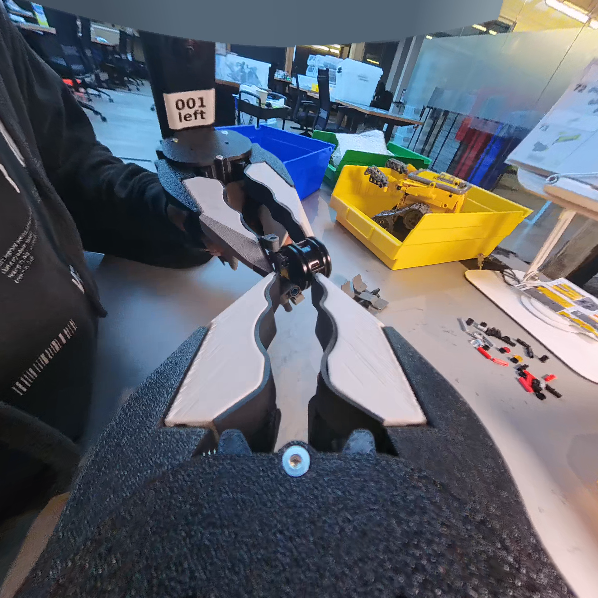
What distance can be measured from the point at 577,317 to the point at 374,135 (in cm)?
64.4

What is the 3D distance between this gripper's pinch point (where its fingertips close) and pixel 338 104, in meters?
3.910

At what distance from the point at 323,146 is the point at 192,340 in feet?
2.200

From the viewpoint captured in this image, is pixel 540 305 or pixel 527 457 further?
pixel 540 305

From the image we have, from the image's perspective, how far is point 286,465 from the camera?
0.052 metres

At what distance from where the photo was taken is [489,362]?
294 mm

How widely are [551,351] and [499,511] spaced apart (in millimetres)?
400

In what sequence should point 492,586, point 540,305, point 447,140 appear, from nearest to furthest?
point 492,586 → point 540,305 → point 447,140

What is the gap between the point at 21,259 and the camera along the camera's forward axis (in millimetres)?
143

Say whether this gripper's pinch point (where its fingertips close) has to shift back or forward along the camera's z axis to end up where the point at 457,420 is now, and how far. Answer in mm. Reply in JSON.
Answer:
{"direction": "back", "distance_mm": 89}

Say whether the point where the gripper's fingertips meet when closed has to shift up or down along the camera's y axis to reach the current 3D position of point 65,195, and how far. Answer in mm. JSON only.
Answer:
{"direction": "up", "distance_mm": 104}

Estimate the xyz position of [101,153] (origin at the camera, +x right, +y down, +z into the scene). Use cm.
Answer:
(-24.6, -18.1, 31.2)

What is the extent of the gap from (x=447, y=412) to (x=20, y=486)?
22.1 centimetres

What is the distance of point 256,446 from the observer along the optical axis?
18.6 centimetres

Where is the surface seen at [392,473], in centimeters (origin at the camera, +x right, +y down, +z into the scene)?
(1.9, 3.5, 5.0)

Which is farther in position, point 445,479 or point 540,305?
point 540,305

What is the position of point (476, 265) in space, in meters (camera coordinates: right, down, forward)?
(0.343, -0.065, 0.483)

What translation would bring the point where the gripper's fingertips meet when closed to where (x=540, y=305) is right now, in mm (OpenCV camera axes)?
(377, 24, 239)

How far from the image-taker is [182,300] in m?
0.284

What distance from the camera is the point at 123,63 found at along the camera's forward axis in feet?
14.901

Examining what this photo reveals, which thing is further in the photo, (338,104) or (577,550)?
(338,104)

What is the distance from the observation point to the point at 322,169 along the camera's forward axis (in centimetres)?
61.6

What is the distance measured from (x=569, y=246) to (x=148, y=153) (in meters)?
3.821

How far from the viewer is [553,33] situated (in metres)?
3.108

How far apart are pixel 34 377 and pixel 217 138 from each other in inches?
8.35

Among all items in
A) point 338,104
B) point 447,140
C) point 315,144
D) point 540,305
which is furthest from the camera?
point 447,140

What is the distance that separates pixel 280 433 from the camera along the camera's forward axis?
7.72 inches
